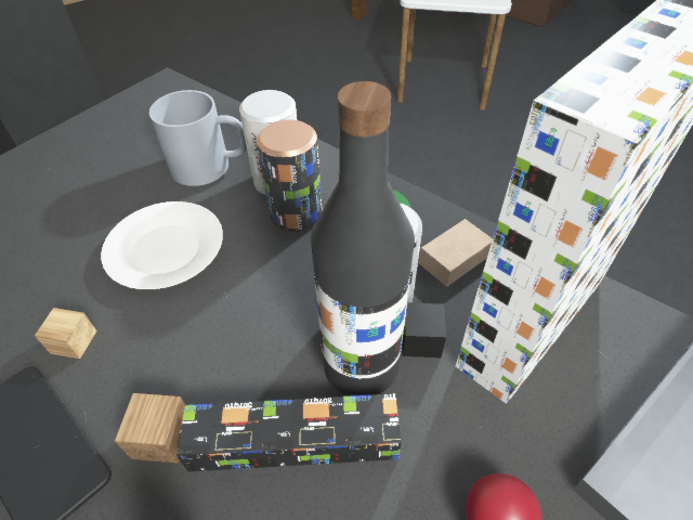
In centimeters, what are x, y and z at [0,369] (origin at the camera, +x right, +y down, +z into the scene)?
(-34.9, 11.1, 51.9)

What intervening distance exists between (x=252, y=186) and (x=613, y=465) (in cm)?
51.5

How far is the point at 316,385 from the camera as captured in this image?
50.3 centimetres

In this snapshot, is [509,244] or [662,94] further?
[509,244]

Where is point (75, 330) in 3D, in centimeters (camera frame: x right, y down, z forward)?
(-27.0, 7.1, 51.2)

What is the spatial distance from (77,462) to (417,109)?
85.72 inches

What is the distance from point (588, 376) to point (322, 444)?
272mm

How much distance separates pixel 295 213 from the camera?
0.610m

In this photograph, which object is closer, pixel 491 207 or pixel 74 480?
pixel 74 480

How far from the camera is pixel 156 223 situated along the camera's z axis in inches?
25.24

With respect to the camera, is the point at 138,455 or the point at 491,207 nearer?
the point at 138,455

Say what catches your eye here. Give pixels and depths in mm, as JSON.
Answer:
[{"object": "bottle", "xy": [362, 252], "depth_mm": 344}, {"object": "can", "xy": [290, 173], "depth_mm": 564}, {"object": "block", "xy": [66, 333], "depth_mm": 506}]

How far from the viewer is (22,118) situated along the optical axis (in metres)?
1.950

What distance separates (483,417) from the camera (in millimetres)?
479

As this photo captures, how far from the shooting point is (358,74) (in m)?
2.578

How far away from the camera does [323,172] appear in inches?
27.96

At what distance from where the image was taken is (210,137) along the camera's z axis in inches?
25.90

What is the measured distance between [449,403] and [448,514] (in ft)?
0.321
